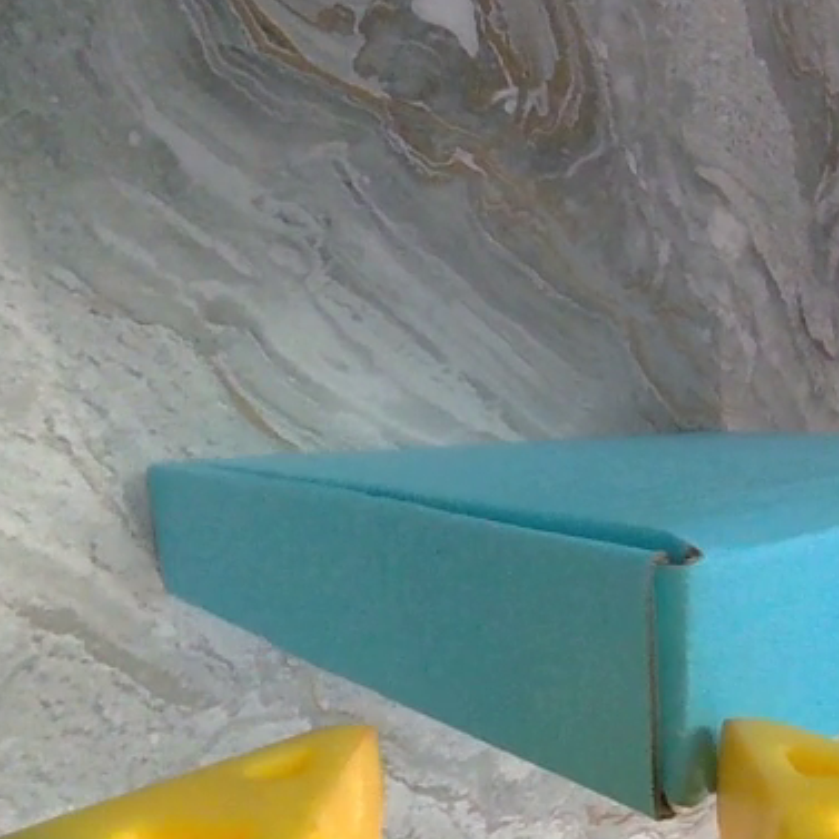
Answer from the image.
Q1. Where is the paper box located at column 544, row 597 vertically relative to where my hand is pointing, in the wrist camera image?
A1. 0.014 metres up

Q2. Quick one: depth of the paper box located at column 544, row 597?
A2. 0.097 metres

